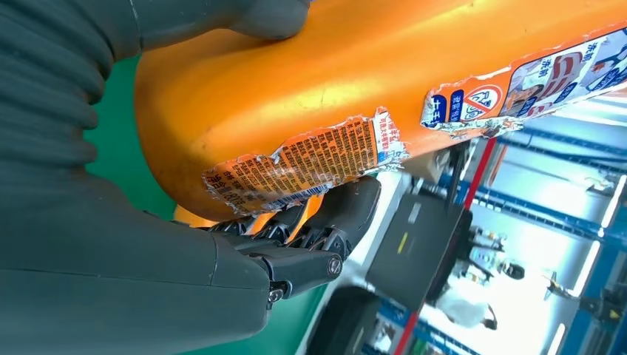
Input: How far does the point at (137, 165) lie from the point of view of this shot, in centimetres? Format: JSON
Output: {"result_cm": 30.5}
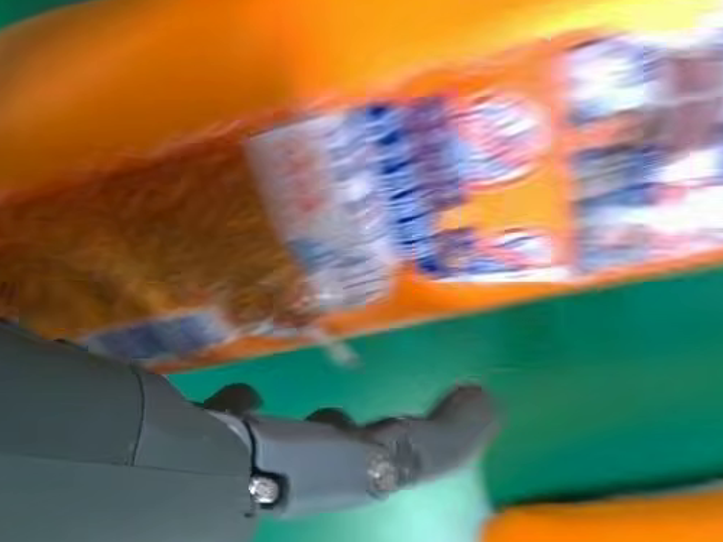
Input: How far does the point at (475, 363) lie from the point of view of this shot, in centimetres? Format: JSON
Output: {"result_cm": 23.2}
